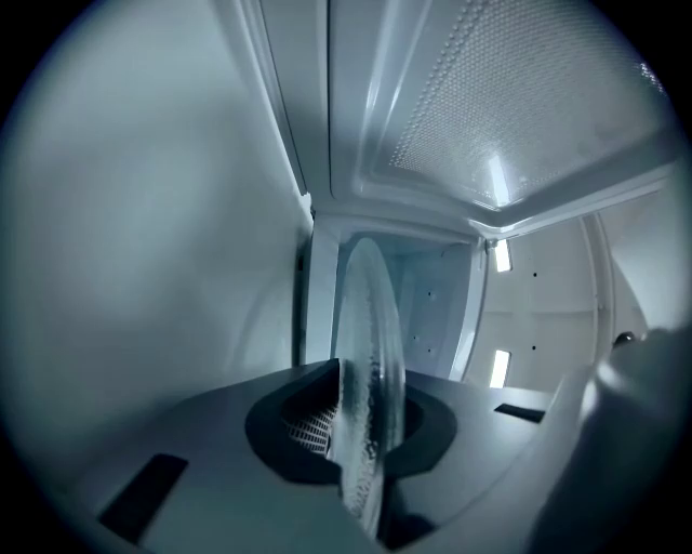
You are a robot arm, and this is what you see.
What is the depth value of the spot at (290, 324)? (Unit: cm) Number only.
18
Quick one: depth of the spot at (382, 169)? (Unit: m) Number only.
0.10
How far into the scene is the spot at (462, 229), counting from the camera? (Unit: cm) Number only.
16
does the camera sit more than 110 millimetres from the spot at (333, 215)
Yes.
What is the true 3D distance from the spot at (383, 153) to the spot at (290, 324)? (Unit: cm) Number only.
18
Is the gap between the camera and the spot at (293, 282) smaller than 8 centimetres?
No.
